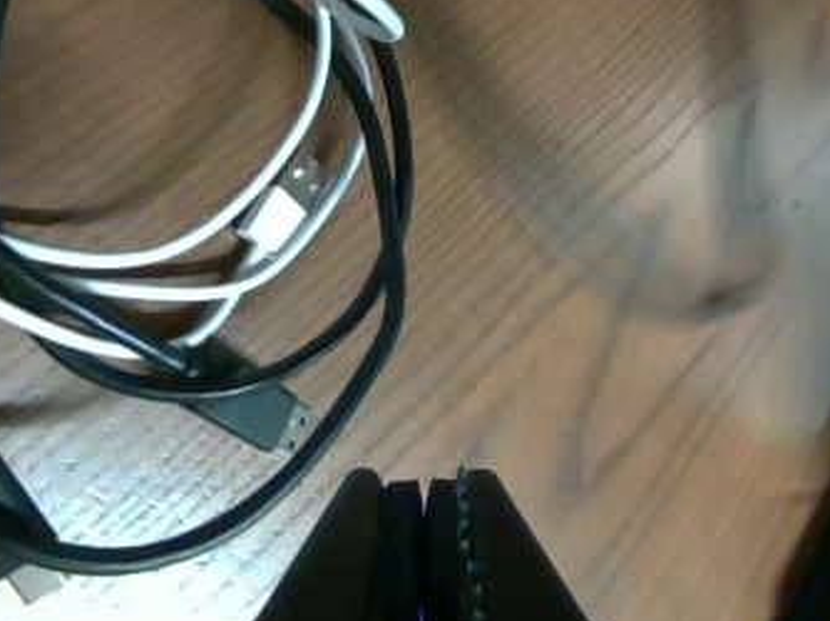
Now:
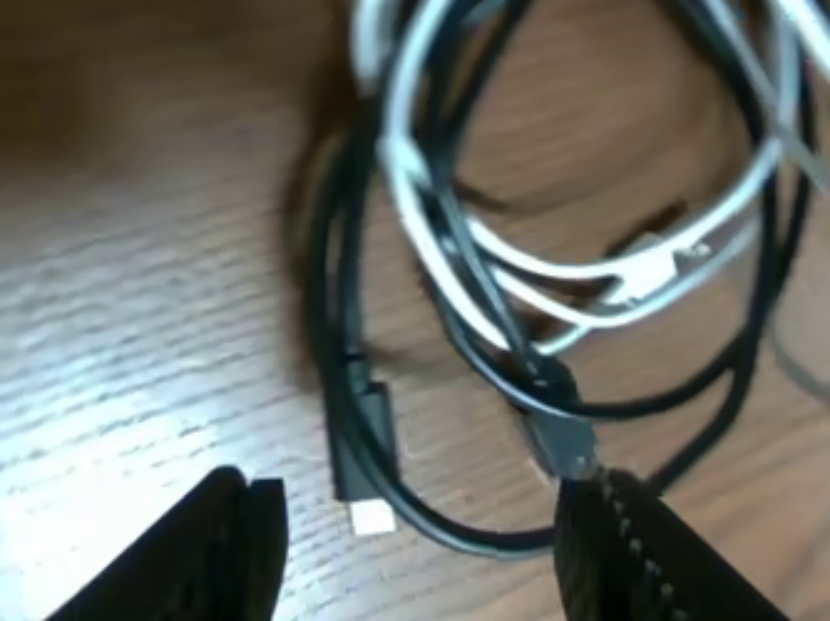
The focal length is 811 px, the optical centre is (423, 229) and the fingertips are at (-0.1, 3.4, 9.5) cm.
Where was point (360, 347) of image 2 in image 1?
out of view
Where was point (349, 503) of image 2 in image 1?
[5, 580]
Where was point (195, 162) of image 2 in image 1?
out of view
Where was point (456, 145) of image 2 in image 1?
out of view
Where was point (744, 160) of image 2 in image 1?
[310, 76]
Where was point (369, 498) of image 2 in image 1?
[14, 568]
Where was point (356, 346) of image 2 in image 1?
out of view
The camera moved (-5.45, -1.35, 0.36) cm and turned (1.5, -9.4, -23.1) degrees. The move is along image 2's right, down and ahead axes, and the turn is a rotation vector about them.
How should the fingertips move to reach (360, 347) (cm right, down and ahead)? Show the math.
In image 1: out of view, so can't triangulate
Depth by eye ≈ 15.3 cm
Right of the camera = (x − centre x) × depth / focal length = (360 − 423) × 15.3 / 811 = -1.2 cm
Down from the camera = (y − centre y) × depth / focal length = (347 − 229) × 15.3 / 811 = 2.2 cm
From the fingertips = (right, down, depth) − fingertips = (-1.2, 2.2, 15.3) − (-0.1, 3.4, 9.5) = (-1.1, -1.2, 5.8) cm
Is that point where the fingertips would close? no
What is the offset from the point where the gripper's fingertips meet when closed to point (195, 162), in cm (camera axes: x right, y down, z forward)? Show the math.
In image 1: out of view, so can't triangulate
Depth by eye ≈ 14.2 cm
Right of the camera = (x − centre x) × depth / focal length = (195 − 423) × 14.2 / 811 = -4.0 cm
Down from the camera = (y − centre y) × depth / focal length = (162 − 229) × 14.2 / 811 = -1.2 cm
From the fingertips = (right, down, depth) − fingertips = (-4.0, -1.2, 14.2) − (-0.1, 3.4, 9.5) = (-3.9, -4.6, 4.7) cm
Is that point where the fingertips would close? no
